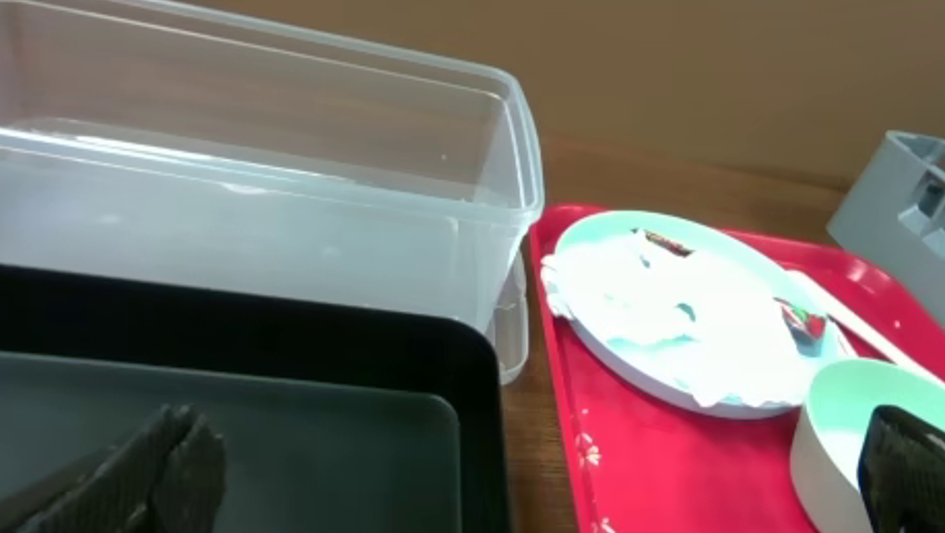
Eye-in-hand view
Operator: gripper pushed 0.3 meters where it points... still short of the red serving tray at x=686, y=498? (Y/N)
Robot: N
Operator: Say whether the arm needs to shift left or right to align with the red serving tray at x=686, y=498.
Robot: right
